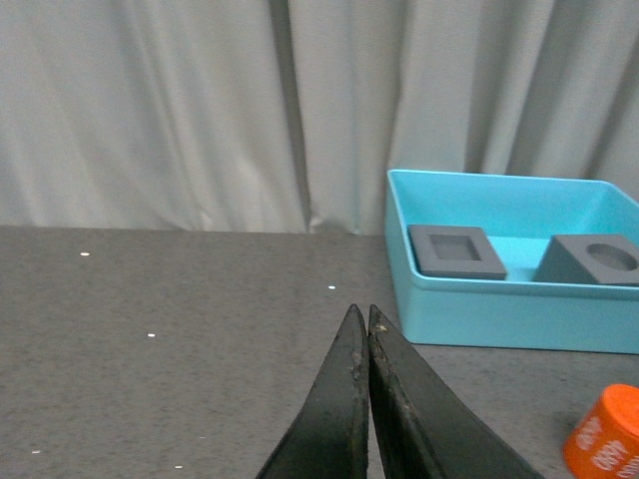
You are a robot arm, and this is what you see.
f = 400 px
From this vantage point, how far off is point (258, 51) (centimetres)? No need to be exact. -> Roughly 47 cm from the viewpoint.
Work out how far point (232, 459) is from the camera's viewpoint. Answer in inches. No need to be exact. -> Roughly 13 in.
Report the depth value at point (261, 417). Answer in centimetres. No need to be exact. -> That's 36 cm.
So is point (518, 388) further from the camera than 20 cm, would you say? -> Yes
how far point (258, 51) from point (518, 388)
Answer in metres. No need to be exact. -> ~0.47 m
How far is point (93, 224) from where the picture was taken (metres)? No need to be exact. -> Approximately 0.61 m.
